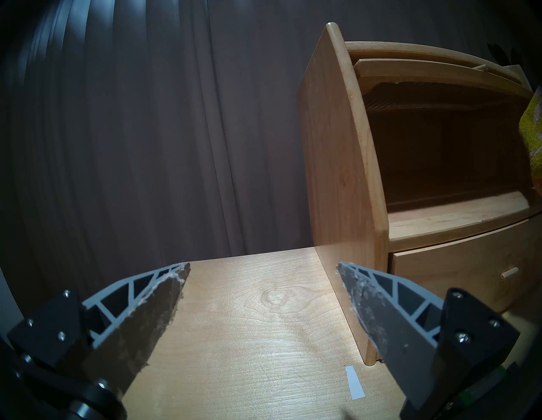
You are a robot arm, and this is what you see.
Operator: Depth to point <140, 39>, please. Use m. Digits only.
Robot: 0.900
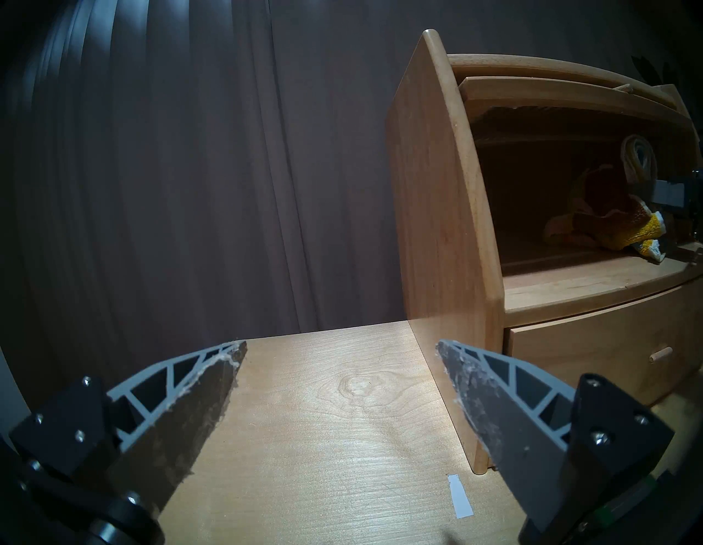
Operator: Depth to point <317, 512>, please. Use m. Digits only.
Robot: 0.212
